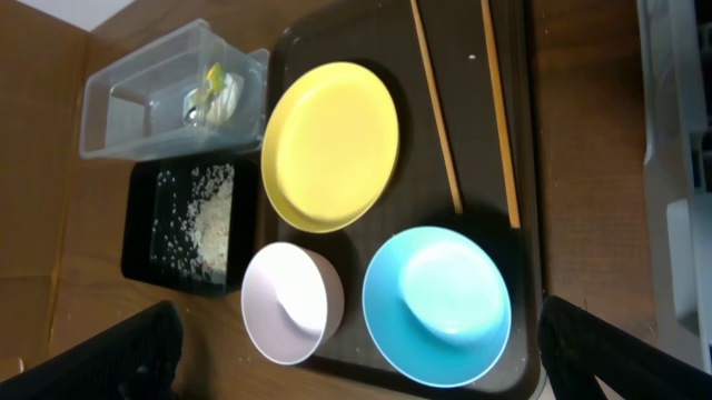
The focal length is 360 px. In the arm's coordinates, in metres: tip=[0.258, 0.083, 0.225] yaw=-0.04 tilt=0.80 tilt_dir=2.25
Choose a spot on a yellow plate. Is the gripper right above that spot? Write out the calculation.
Yellow plate: pixel (330, 146)
Where the gripper would land: (507, 282)
Gap right in the image ≈ -0.186 m
Gap up in the image ≈ 0.137 m
Image right, in the arm's axes = (cos(yaw), sin(yaw)) = (cos(-0.04), sin(-0.04)) = (0.999, -0.040)
Image up, in the arm's axes = (-sin(yaw), cos(yaw)) = (0.040, 0.999)
Move = gap right × image right + gap up × image up = -0.186 × (0.999, -0.040) + 0.137 × (0.040, 0.999) = (-0.180, 0.144) m
Goal = tip + move = (0.258, 0.083) + (-0.180, 0.144) = (0.078, 0.227) m
Distance to move = √((-0.180)² + 0.144²) = 0.231 m
Lined up (within 0.02 m)? 0.231 ≥ 0.02, so no
